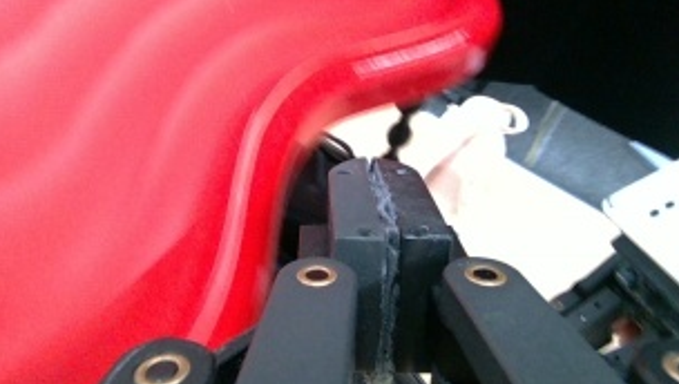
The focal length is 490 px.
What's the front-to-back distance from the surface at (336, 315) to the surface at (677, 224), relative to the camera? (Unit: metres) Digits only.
0.141
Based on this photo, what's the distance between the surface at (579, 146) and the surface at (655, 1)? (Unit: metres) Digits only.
0.915
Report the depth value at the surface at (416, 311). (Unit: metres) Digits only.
0.084
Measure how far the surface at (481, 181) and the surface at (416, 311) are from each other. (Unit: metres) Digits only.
0.505
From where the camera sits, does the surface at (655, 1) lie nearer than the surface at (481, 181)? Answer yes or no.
No.
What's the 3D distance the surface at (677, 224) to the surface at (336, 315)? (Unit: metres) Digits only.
0.200
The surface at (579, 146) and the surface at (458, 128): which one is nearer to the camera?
surface at (458, 128)
